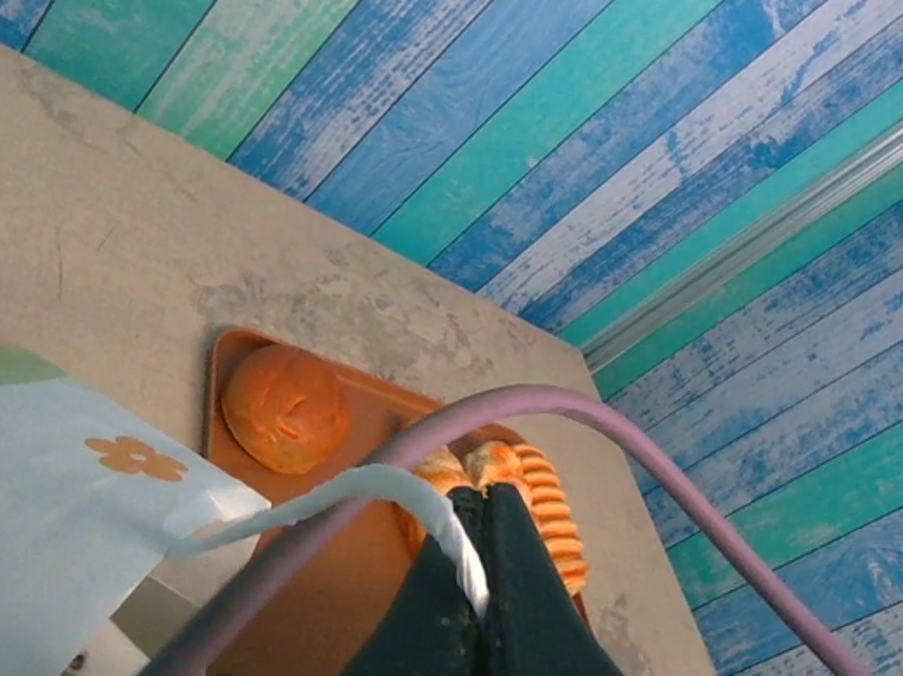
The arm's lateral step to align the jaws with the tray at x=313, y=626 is 10.2 centimeters left.
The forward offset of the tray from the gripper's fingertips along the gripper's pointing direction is 20.3 centimeters.
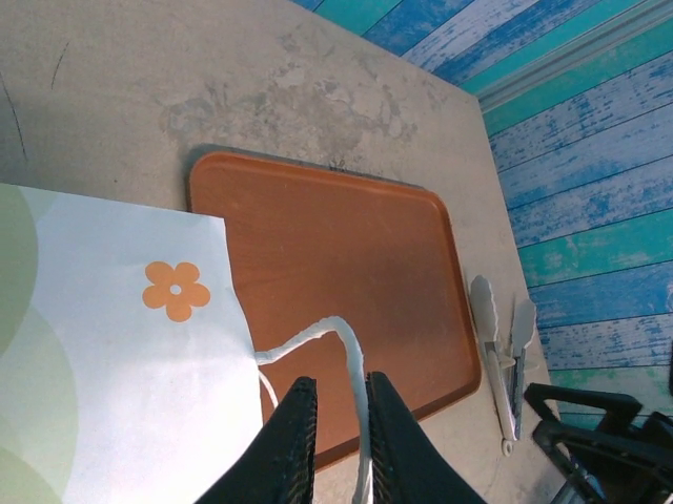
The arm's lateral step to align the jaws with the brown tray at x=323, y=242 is 1.7 centimeters left.
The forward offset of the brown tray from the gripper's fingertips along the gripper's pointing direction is 29.7 centimeters.
